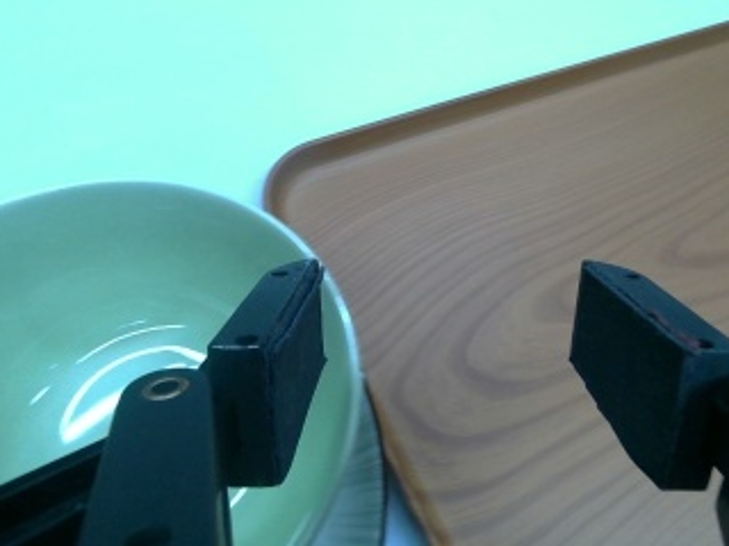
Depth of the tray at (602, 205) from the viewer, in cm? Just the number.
24.4
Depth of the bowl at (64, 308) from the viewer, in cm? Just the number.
16.1
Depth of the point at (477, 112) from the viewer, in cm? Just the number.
26.5
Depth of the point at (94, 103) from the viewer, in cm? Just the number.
24.6
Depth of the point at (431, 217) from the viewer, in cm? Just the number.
23.1
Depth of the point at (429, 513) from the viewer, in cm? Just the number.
17.0
